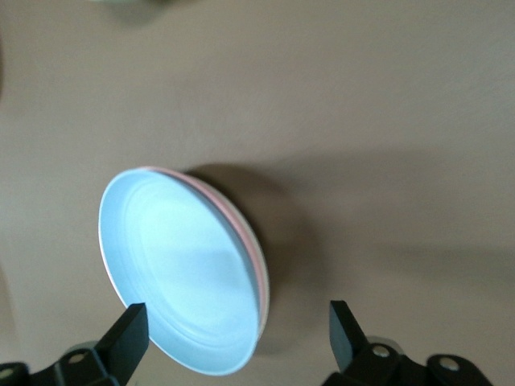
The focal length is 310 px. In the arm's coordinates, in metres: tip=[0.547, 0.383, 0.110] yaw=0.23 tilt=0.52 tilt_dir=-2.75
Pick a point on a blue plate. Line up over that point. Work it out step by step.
Blue plate: pixel (181, 281)
Going straight down, the gripper lands at: (308, 244)
Gap right in the picture ≈ -0.120 m
Gap up in the picture ≈ -0.050 m
Picture right, in the arm's axes = (cos(yaw), sin(yaw)) = (cos(0.23), sin(0.23)) = (0.974, 0.228)
Picture up, in the arm's axes = (-sin(yaw), cos(yaw)) = (-0.228, 0.974)
Move = gap right · picture right + gap up · picture up = -0.120 · (0.974, 0.228) + (-0.050) · (-0.228, 0.974) = (-0.105, -0.076) m
Goal = tip + move = (0.547, 0.383) + (-0.105, -0.076) = (0.442, 0.307) m
Distance to move = √((-0.105)² + (-0.076)²) = 0.130 m
Already lined up (within 0.02 m)? 0.130 ≥ 0.02, so no
